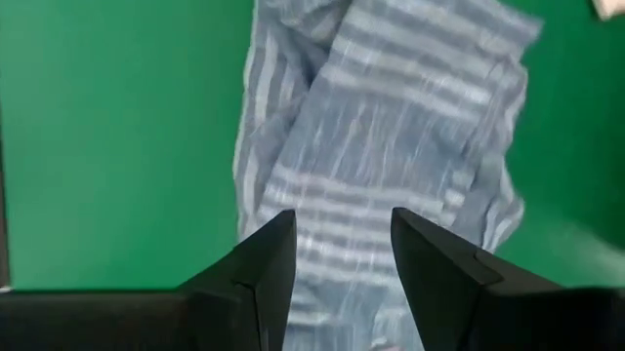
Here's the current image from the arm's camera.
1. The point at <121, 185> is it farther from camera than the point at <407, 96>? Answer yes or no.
yes
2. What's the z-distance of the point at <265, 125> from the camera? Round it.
22cm
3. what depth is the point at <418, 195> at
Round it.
23cm
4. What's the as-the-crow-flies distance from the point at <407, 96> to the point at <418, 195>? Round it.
7cm
